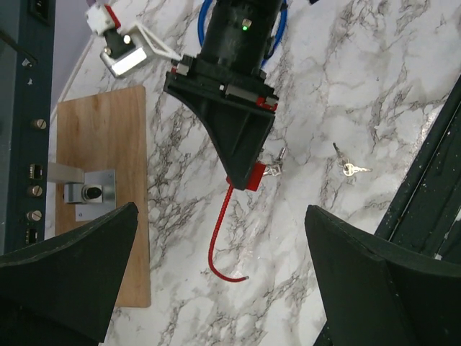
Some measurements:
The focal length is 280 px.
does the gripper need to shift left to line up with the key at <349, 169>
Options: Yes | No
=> No
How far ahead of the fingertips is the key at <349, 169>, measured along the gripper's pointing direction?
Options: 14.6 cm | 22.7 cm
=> 22.7 cm
